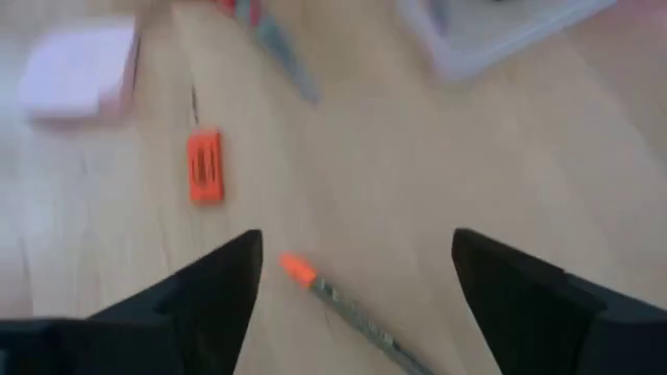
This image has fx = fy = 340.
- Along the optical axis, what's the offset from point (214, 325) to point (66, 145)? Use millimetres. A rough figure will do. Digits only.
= 176
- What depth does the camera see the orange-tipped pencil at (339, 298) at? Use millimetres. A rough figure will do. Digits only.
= 194
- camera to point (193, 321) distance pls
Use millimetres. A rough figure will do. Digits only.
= 61
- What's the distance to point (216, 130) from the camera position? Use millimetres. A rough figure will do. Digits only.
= 231
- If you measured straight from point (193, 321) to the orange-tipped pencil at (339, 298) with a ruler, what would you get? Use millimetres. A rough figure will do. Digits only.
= 141
